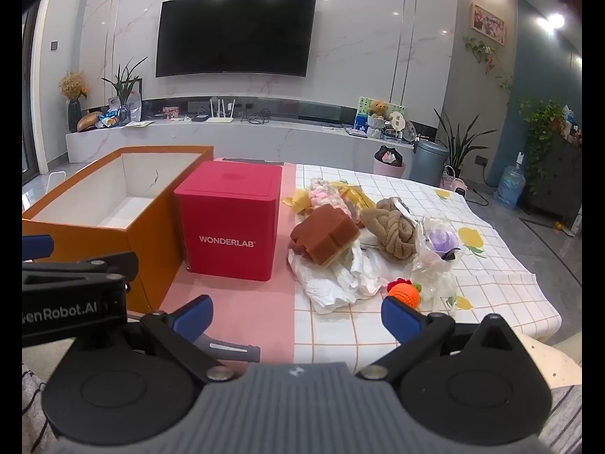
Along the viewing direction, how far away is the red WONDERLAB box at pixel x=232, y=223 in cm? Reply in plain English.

The camera is separated from the red WONDERLAB box at pixel x=232, y=223 by 28.1 centimetres.

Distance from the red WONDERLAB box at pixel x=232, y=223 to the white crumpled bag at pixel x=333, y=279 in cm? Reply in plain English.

The segment joining the white crumpled bag at pixel x=333, y=279 and the red WONDERLAB box at pixel x=232, y=223 has a length of 13.6 centimetres.

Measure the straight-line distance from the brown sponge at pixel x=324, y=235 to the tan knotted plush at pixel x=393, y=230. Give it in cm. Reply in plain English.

As the crow flies, the brown sponge at pixel x=324, y=235 to the tan knotted plush at pixel x=393, y=230 is 12.6 centimetres.

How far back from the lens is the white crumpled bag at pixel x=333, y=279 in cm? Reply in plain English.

The white crumpled bag at pixel x=333, y=279 has a depth from the camera of 31.2 centimetres.

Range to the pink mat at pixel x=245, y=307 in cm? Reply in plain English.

From the viewpoint of this photo, the pink mat at pixel x=245, y=307 is 29.0 centimetres away.

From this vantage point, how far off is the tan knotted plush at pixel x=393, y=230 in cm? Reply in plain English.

The depth of the tan knotted plush at pixel x=393, y=230 is 36.2 centimetres.

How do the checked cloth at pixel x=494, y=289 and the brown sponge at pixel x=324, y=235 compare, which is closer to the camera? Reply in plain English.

In this photo, of the checked cloth at pixel x=494, y=289 and the brown sponge at pixel x=324, y=235, the one closer to the camera is the brown sponge.

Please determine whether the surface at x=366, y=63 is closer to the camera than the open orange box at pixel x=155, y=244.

nope

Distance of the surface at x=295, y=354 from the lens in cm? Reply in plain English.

The camera's distance to the surface at x=295, y=354 comes out to 24.7 centimetres.

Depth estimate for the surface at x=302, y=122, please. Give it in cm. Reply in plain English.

Measured from the camera, the surface at x=302, y=122 is 185.5 centimetres away.

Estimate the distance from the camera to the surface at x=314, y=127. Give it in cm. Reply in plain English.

Seen from the camera, the surface at x=314, y=127 lies at a depth of 175.0 centimetres.

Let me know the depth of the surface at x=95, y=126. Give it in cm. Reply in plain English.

Looking through the camera, the surface at x=95, y=126 is about 161.9 centimetres away.

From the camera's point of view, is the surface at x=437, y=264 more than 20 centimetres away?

yep

